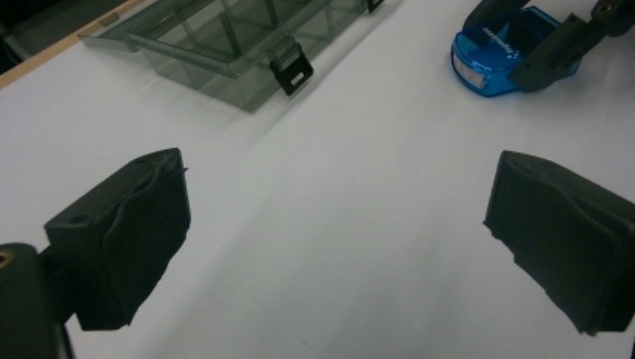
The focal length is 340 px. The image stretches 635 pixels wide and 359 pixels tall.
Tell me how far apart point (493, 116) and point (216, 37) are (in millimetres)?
249

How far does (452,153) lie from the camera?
182 millimetres

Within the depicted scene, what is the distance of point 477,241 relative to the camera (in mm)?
150

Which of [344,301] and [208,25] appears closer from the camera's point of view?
[344,301]

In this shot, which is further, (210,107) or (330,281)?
(210,107)

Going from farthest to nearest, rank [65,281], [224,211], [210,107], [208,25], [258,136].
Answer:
1. [208,25]
2. [210,107]
3. [258,136]
4. [224,211]
5. [65,281]

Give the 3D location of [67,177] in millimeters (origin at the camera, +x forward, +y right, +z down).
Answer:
(229, -174, -1)

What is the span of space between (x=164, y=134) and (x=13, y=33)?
1579 millimetres

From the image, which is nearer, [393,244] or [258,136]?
[393,244]

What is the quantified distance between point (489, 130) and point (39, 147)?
0.323 meters

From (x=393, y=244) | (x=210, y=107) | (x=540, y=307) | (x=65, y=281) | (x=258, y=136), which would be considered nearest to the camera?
(x=65, y=281)

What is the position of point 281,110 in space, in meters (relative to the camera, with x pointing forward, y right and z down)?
(0.232, -0.025, -0.048)

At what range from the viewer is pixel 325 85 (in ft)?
0.787

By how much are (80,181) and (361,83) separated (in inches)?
8.01

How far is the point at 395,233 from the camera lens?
159mm

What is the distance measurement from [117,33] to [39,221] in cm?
24.1

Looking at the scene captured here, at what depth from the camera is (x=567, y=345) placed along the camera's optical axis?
4.72 inches

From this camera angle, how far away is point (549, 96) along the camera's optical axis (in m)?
0.196

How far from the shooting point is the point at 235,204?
18.7 centimetres

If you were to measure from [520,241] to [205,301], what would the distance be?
0.132 meters

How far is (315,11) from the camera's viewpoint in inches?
9.36

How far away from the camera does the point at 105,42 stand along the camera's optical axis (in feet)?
1.095

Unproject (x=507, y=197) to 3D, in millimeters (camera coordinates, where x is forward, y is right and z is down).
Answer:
(84, 48, 5)
